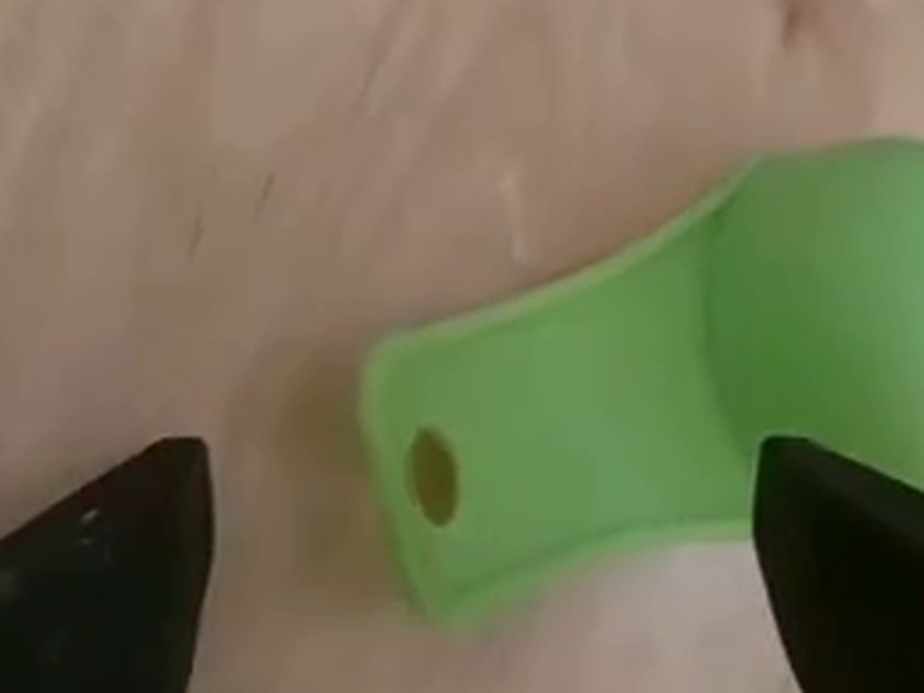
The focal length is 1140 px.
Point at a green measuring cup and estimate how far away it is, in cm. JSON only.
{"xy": [831, 313], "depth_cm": 14.0}
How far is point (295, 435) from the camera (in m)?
0.11
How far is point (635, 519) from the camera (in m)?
0.14
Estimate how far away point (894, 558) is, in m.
0.08
